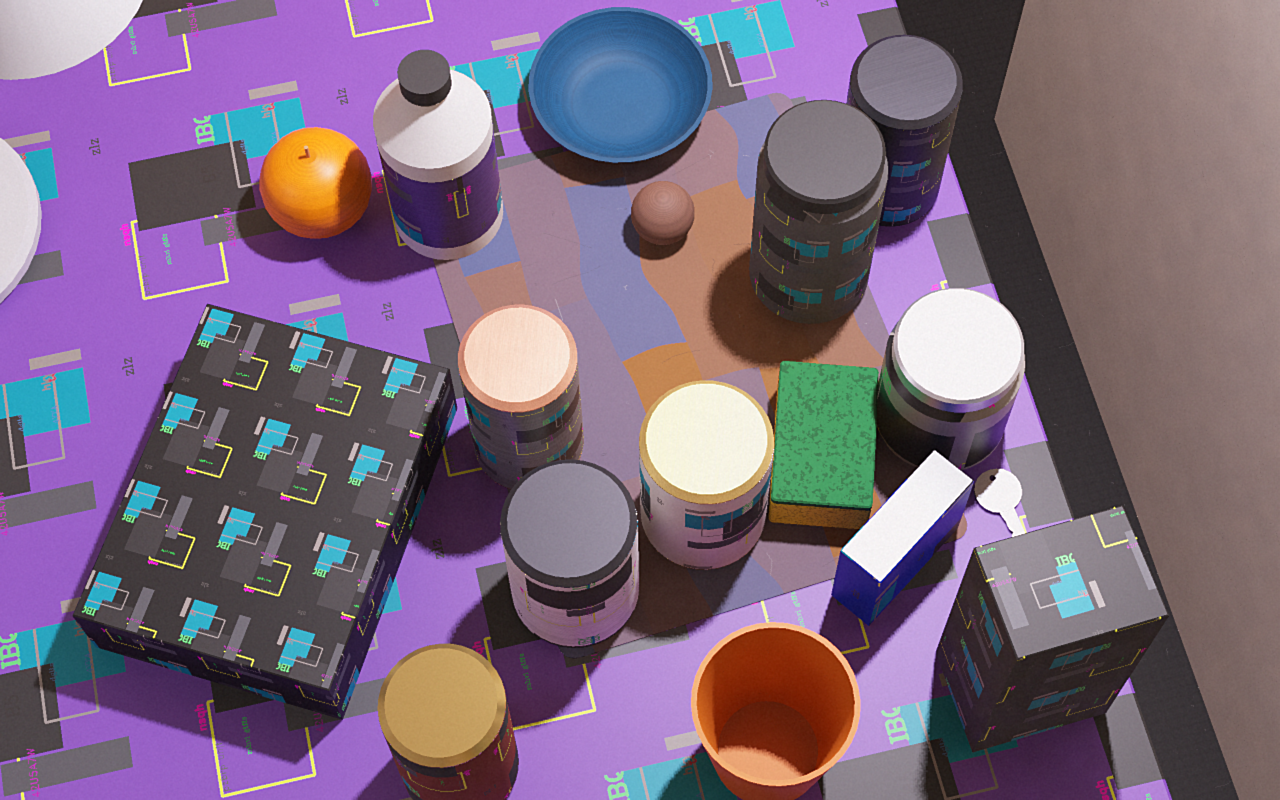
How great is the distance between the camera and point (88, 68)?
4.648 feet

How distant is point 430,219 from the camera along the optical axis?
130.8cm

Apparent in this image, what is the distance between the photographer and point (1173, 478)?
6.587 feet

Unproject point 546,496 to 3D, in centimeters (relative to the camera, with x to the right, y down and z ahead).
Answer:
(-5.0, 5.2, 116.6)

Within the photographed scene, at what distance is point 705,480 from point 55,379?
42.5 cm

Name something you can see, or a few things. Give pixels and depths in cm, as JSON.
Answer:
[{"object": "box", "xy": [901, 537], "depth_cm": 119.4}, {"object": "bowl", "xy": [620, 84], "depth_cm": 140.2}]

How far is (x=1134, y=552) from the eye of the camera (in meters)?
1.088

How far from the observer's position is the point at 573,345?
3.918 feet

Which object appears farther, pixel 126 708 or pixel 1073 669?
pixel 126 708

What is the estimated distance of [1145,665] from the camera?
2076 mm

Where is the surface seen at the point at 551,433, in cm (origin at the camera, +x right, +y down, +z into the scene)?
(-5.0, 1.9, 121.7)

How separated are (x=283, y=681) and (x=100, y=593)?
0.115m

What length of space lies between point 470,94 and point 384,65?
178 mm

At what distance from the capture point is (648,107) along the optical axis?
4.575 ft

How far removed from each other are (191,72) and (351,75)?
0.345 ft

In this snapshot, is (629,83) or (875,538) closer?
(875,538)

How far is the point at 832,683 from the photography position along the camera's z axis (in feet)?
3.828

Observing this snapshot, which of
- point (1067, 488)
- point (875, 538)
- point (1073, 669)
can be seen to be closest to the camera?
point (1073, 669)
